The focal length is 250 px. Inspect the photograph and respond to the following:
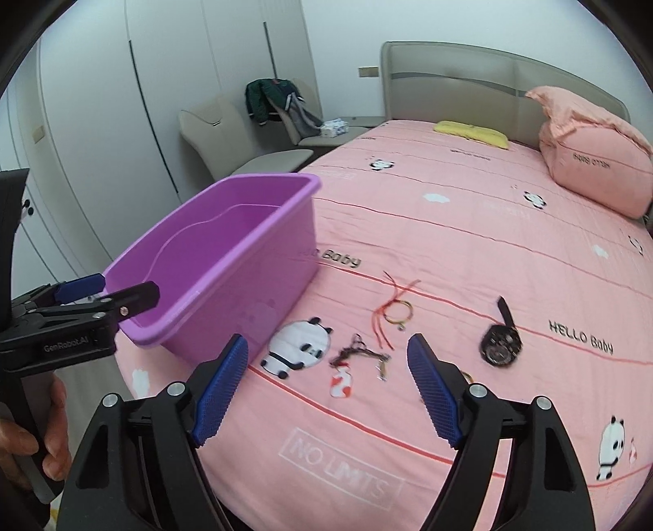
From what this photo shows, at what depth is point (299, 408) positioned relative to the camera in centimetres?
30.3

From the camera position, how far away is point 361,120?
1.643 metres

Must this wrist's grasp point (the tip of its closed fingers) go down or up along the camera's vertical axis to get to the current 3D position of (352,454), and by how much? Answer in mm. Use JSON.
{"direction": "down", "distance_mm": 176}

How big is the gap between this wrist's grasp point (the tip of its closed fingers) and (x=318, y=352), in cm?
24.3

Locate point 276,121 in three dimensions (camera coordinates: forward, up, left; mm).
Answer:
(1379, 1028, 344)

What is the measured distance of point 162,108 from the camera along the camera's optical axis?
0.843 m

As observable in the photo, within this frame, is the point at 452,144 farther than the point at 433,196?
Yes

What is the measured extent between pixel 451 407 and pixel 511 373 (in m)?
0.326

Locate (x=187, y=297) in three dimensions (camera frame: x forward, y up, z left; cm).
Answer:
(21.4, -1.8, 13.6)

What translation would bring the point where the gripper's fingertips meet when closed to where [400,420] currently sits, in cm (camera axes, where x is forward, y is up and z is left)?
(14.2, -14.1, -8.9)

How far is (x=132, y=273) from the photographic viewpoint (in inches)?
13.03

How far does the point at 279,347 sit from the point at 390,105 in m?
1.780

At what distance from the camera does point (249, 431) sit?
0.282 m

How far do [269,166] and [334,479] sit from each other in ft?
4.050

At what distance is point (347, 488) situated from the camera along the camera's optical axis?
0.217 m

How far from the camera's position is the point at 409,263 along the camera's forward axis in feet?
1.550

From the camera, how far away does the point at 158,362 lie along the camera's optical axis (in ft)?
1.230

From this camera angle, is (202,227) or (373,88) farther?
(373,88)

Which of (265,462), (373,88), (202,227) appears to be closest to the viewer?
(265,462)

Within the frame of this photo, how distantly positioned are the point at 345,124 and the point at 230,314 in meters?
1.452

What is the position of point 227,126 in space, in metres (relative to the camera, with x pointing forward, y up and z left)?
(1.110, 0.832, 0.553)

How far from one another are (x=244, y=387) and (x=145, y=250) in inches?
11.30

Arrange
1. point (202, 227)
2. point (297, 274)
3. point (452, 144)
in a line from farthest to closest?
point (452, 144), point (202, 227), point (297, 274)

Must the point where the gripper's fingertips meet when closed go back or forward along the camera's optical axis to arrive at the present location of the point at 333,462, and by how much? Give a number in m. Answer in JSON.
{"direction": "forward", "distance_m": 0.115}

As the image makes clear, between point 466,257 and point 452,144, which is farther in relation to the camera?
point 452,144

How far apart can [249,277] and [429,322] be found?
10.89 inches

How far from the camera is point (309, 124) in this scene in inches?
52.68
